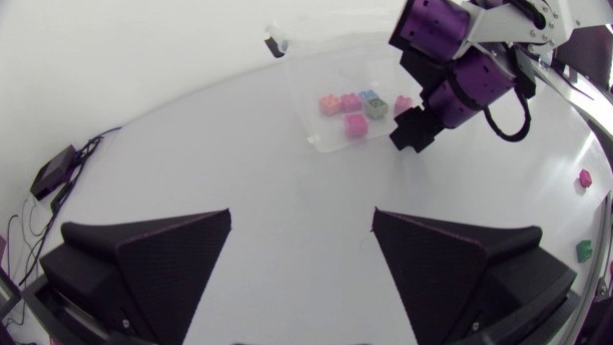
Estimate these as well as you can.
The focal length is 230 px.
The surface at column 255, row 91 sits 0.505 m from the camera.
The surface at column 323, row 283 sits 0.212 m from the camera.
The surface at column 381, row 141 sits 0.341 m from the camera.
The surface at column 374, row 339 sits 0.164 m from the camera.
